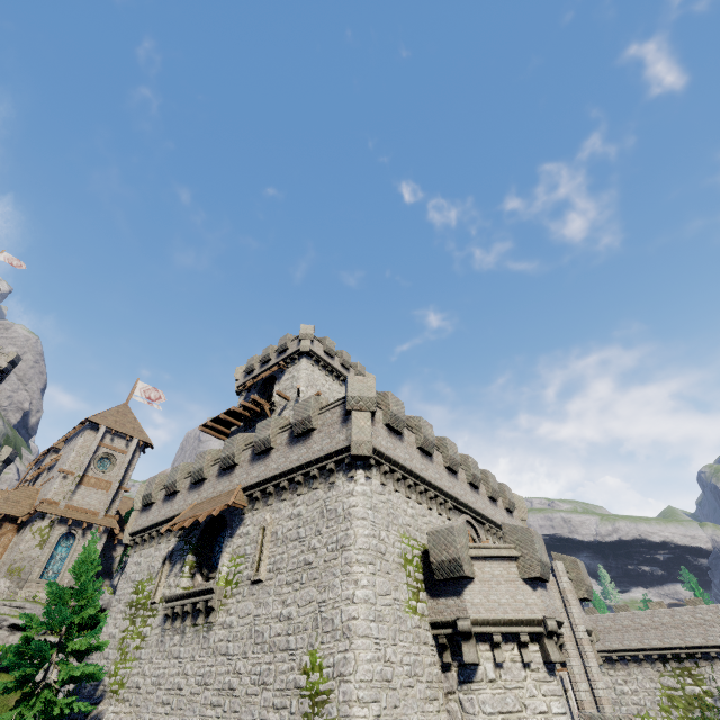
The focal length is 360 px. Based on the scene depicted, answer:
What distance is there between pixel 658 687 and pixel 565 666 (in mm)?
26821

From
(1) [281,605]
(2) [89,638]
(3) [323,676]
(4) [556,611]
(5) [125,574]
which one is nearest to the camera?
(3) [323,676]

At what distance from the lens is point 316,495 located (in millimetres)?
15789

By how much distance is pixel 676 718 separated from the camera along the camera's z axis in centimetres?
2817

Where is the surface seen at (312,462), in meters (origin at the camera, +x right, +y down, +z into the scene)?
(-2.20, 4.73, 16.53)

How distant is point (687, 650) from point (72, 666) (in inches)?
1682

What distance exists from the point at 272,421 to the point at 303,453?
3.29 metres

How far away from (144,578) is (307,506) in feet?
43.5

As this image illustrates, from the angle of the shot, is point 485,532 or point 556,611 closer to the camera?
point 556,611

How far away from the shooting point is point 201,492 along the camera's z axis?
70.0 ft

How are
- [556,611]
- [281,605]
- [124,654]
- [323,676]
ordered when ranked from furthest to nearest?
[124,654], [556,611], [281,605], [323,676]

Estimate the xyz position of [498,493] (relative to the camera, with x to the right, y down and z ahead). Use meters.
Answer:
(9.73, 9.34, 25.22)

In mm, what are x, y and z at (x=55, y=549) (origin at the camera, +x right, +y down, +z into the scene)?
(-26376, 16430, 31203)

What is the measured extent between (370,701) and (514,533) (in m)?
8.49

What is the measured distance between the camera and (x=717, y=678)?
91.7ft

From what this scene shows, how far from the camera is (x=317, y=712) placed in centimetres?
1098

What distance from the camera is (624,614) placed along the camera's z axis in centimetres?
3253

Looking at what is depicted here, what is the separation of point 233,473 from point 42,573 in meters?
24.4

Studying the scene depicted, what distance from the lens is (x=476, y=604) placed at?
13844 millimetres

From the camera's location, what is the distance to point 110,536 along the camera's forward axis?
35.3 metres

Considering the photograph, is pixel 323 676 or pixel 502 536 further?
pixel 502 536

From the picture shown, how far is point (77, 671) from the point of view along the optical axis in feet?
50.0

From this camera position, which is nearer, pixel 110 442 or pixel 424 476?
pixel 424 476
